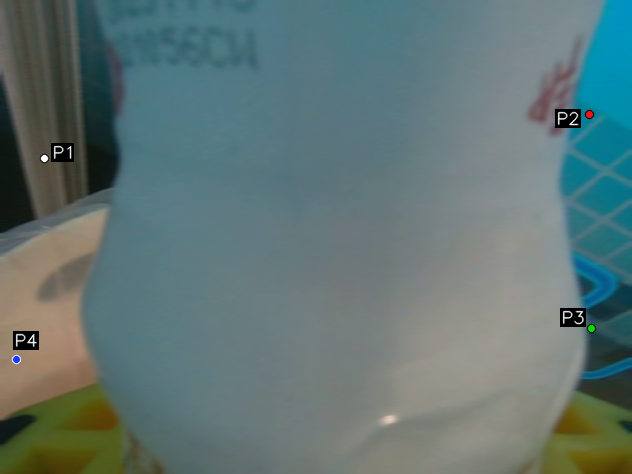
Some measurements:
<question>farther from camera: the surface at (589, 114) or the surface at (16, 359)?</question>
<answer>surface at (589, 114)</answer>
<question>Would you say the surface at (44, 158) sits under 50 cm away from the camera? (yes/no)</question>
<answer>Yes.</answer>
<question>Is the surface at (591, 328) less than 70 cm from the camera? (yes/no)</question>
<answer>Yes.</answer>
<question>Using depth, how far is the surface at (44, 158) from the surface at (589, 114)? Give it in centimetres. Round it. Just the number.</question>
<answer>46</answer>
